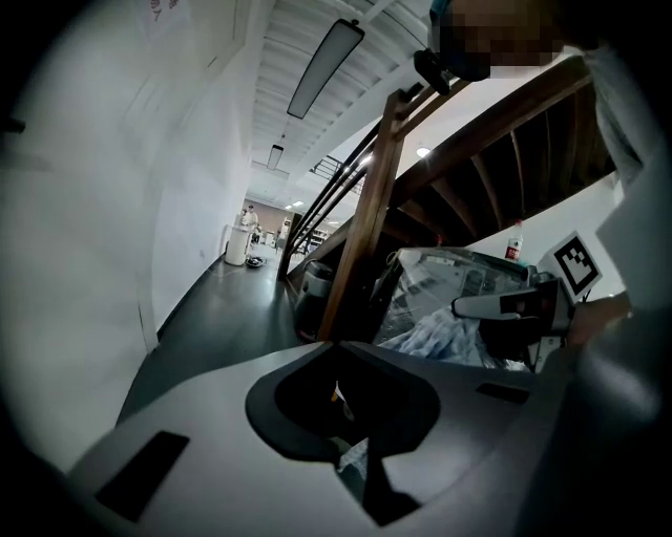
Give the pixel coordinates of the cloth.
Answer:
(433,341)

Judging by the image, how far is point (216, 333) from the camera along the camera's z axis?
107.3 cm

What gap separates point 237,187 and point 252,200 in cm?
403.1

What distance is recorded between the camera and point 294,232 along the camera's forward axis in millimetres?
2632

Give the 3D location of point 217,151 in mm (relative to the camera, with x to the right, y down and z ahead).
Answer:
(-1117, -1120, 1146)

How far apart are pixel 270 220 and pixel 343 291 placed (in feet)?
22.676

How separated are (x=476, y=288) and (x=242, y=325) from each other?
1643mm

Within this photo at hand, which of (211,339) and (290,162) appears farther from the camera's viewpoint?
(290,162)

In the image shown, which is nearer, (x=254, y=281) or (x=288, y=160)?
(x=254, y=281)

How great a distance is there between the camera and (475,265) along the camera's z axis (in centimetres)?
43.6

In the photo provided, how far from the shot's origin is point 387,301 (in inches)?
30.58

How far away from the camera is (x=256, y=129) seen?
2093mm

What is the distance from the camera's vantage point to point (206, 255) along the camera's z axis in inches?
72.81

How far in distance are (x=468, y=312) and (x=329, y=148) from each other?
8.909 feet

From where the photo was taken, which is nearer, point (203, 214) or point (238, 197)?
point (203, 214)

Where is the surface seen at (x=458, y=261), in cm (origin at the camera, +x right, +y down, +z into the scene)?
(45.5, -1.5, 48.7)

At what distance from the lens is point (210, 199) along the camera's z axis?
1469 mm

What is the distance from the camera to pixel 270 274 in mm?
3064
